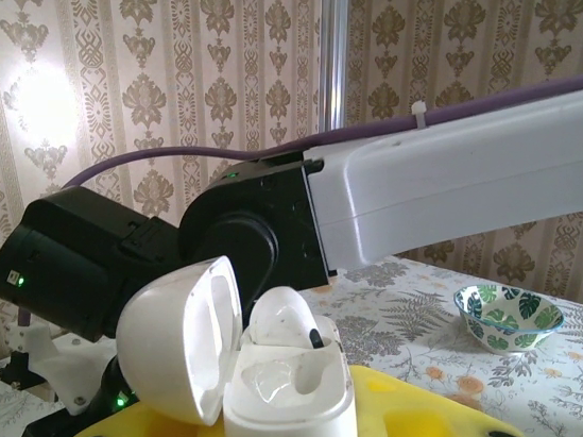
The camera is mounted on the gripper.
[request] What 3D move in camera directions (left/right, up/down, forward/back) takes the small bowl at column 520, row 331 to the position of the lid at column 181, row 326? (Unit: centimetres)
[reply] 27.2cm left, 9.2cm up and 39.8cm back
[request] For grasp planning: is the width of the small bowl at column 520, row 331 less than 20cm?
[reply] yes
